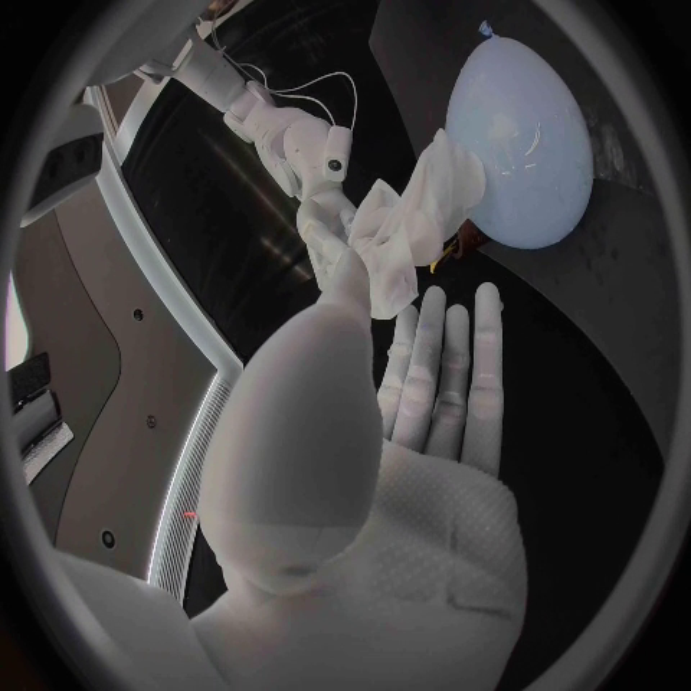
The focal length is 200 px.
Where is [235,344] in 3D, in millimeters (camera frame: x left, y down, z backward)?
(921, -18, -1453)

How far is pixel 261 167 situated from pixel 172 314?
95.8cm

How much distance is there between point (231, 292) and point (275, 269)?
38.0 cm

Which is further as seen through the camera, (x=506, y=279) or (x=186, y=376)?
(x=186, y=376)

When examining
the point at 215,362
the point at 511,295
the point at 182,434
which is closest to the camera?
the point at 511,295

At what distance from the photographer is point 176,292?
1.067 meters

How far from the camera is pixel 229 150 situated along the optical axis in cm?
80.4

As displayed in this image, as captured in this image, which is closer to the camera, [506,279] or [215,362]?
[506,279]

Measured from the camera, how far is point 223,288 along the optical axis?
1.218 m

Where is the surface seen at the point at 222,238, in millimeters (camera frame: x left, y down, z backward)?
(815, -571, -1048)

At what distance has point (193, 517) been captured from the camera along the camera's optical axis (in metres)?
0.775

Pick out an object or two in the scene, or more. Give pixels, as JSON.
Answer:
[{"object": "crumpled white sheet face mask", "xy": [415, 226]}, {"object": "pale blue balloon", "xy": [521, 137]}, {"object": "black table", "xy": [567, 399]}]

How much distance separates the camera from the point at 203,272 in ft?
3.750

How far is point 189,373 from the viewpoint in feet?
3.431

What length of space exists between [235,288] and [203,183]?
0.620m

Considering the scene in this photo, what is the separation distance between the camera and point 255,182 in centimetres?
91.8

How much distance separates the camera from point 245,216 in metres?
1.007

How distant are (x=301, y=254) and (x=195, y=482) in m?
1.356
